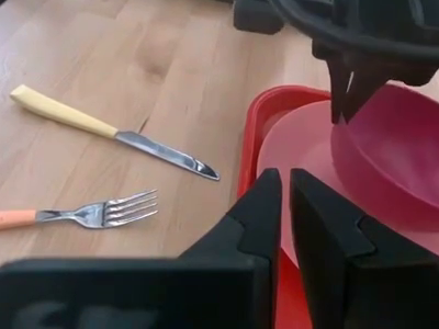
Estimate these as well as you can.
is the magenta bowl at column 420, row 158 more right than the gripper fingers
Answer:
yes
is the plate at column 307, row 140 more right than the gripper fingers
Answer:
yes
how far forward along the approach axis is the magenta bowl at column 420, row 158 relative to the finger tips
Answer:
approximately 223 mm
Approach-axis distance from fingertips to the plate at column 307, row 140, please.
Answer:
approximately 251 mm
